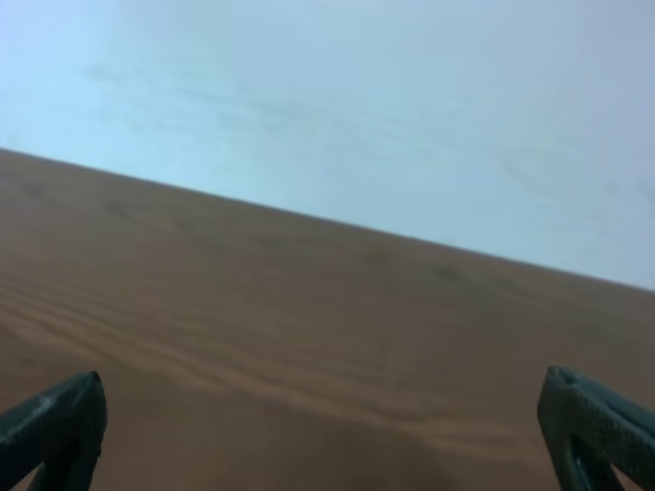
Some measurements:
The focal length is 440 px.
farther one between point (52,283) and the pale wall seen at (431,109):
The pale wall seen at (431,109).
farther one between point (176,51) and point (598,29):
Point (176,51).
farther one between point (444,137) and point (475,465):
Point (444,137).
Euclidean the pale wall seen at (431,109)–point (444,137):
3.6 centimeters.
point (598,29) → point (643,87) length:
8.4 centimeters.
point (411,158) observed depth:
55.8 centimeters.
distance camera to point (643,87):
48.8 centimeters.
